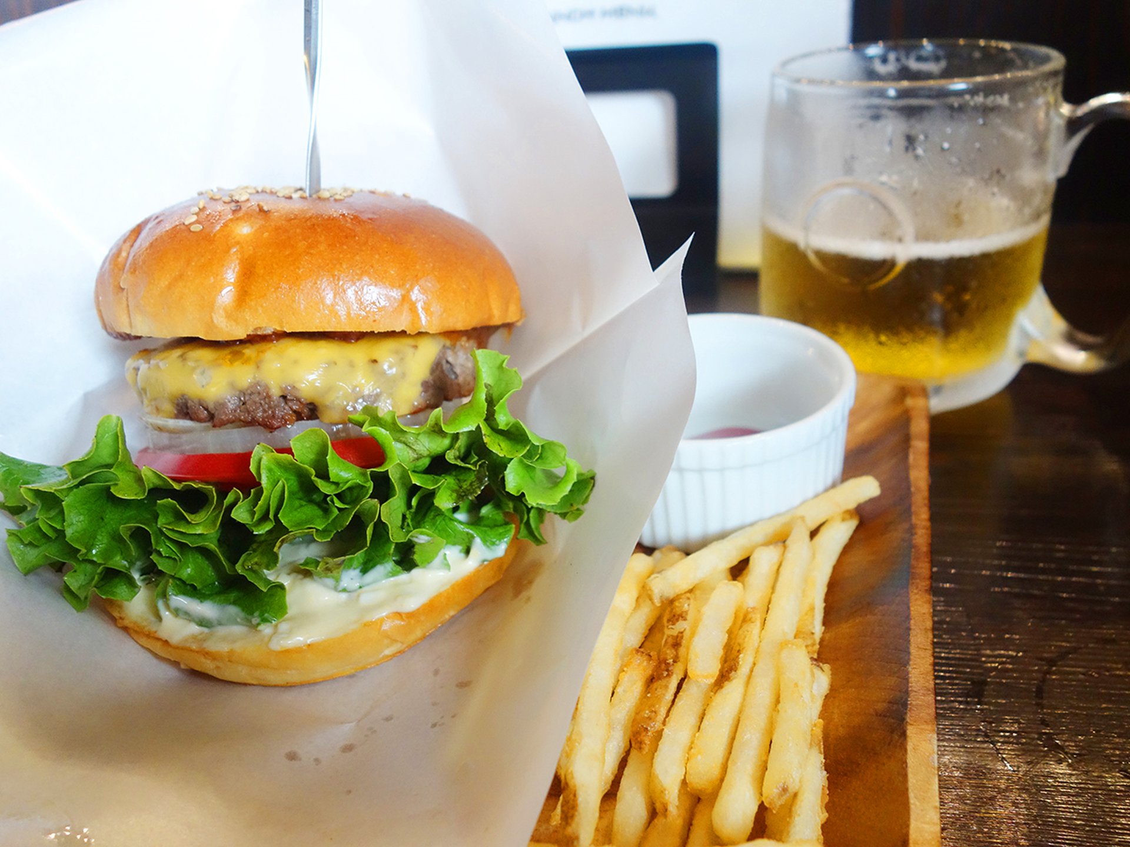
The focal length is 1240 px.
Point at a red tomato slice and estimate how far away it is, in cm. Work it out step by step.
Pixel: (242, 463)
Endpoints: (140, 466), (382, 452)
Apparent span = √((382 - 140)² + (466 - 452)²) = 242 px
Physical span ≈ 5.8 cm
Depth = focal length · physical span / apparent span = 1240 · 5.8 / 242 = 29.7 cm
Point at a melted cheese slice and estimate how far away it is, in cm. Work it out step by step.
Pixel: (291, 373)
Endpoints: (126, 375), (431, 368)
Apparent span = √((431 - 126)² + (375 - 368)²) = 305 px
Physical span ≈ 7.5 cm
Depth = focal length · physical span / apparent span = 1240 · 7.5 / 305 = 30.5 cm
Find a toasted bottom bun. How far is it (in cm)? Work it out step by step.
Pixel: (326, 649)
Endpoints: (133, 639), (503, 572)
Apparent span = √((503 - 133)² + (639 - 572)²) = 376 px
Physical span ≈ 9.0 cm
Depth = focal length · physical span / apparent span = 1240 · 9.0 / 376 = 29.7 cm
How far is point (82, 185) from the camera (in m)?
0.340
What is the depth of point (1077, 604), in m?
0.309
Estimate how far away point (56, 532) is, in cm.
29.1
